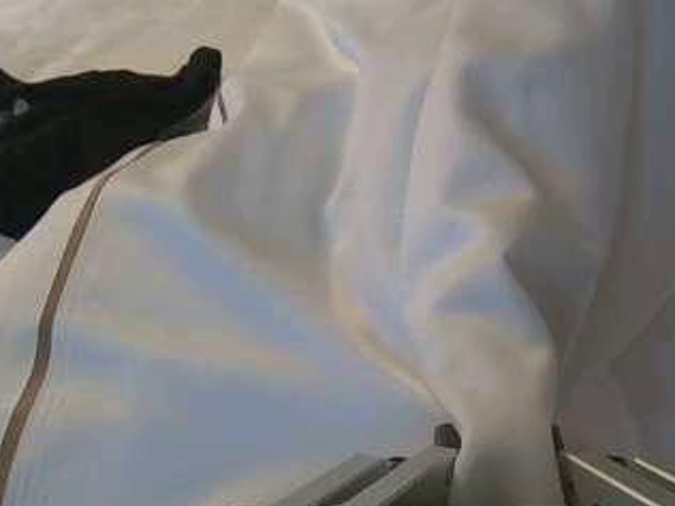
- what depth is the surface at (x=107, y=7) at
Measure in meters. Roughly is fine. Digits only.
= 1.04
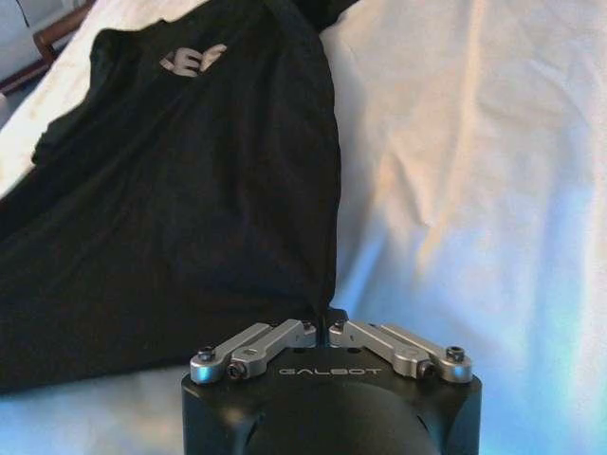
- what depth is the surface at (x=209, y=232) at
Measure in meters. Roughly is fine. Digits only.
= 0.30
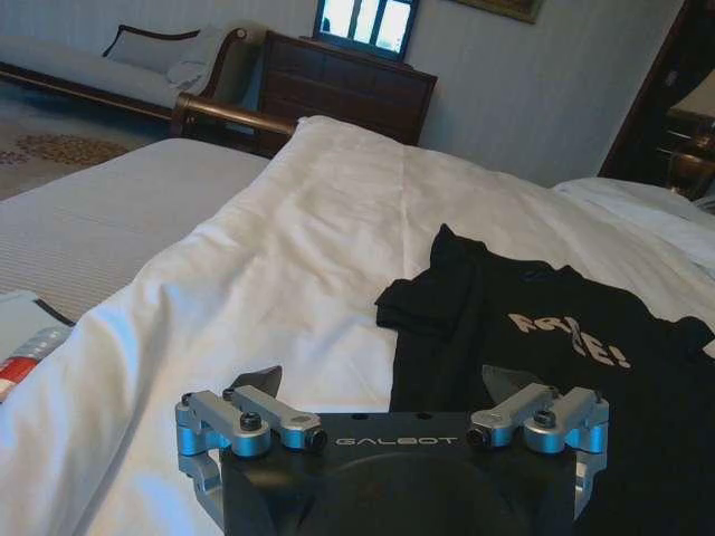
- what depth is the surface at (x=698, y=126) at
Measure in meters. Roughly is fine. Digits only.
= 2.31
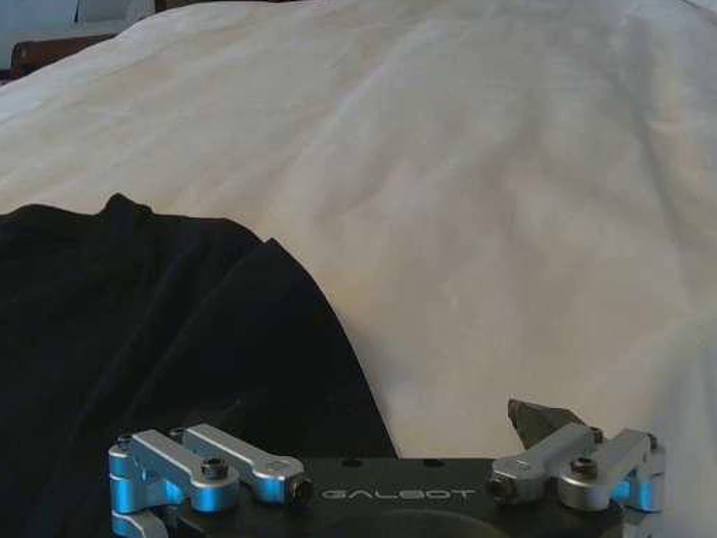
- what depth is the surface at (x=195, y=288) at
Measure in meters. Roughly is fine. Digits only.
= 0.30
